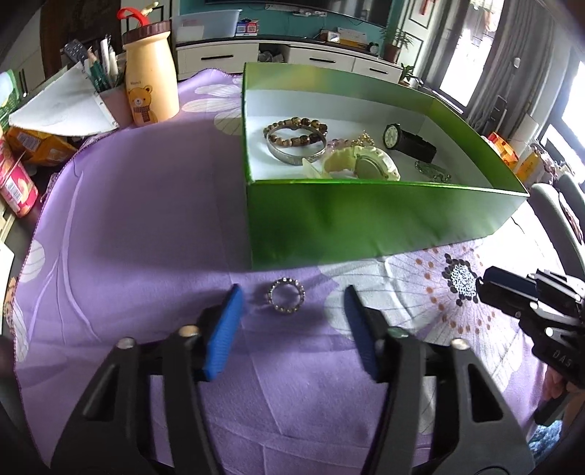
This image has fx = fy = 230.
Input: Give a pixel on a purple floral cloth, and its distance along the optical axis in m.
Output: (128, 227), 0.138m
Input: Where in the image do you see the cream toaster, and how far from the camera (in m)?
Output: Not found
